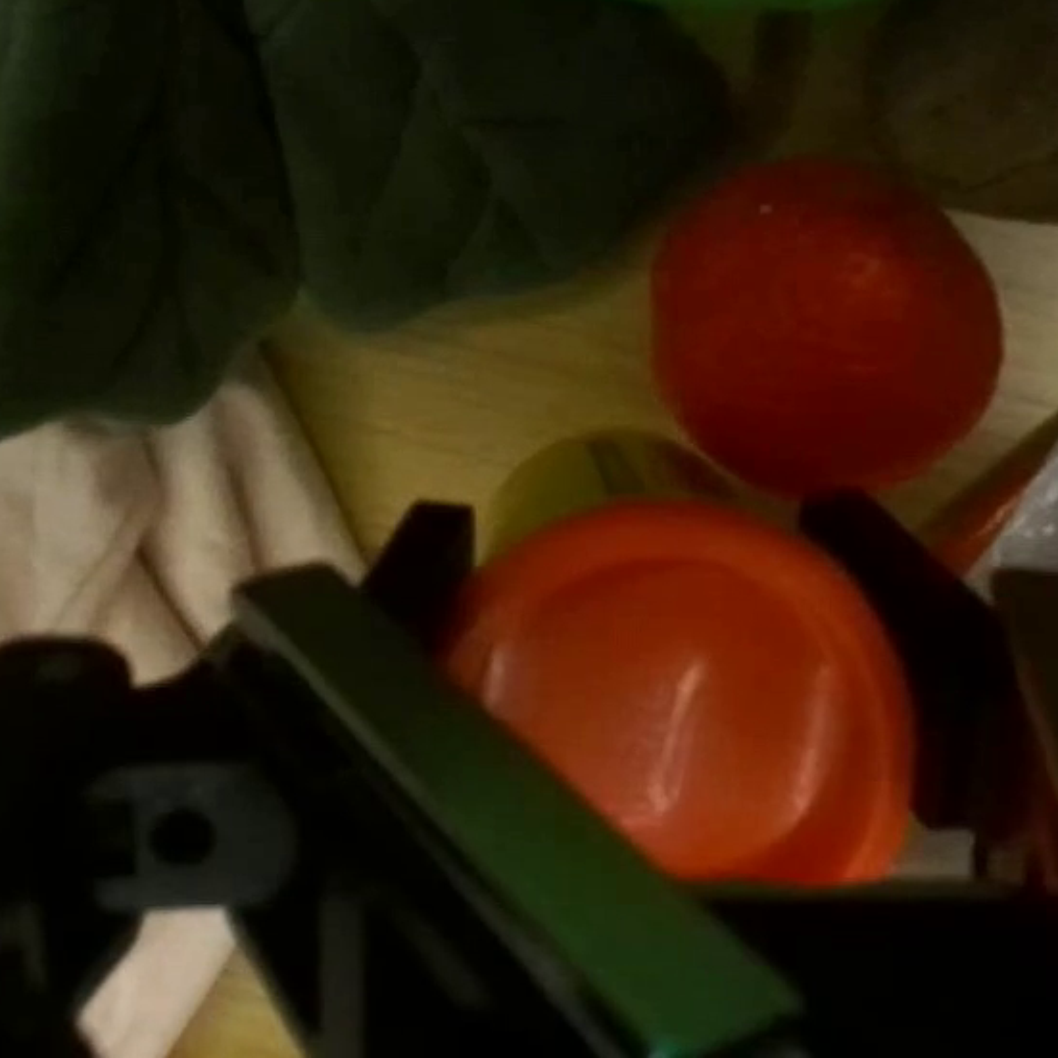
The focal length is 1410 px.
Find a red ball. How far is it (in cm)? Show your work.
Position in the image: (822, 319)
Edge pixels: (651, 342), (999, 308)
Apparent size = √((999 - 651)² + (342 - 308)²) = 350 px
True size ≈ 4.4 cm
Depth = focal length · true size / apparent size = 1410 · 4.4 / 350 = 17.7 cm
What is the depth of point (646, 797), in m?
0.124
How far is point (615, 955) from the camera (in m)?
0.075
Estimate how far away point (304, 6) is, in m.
0.171
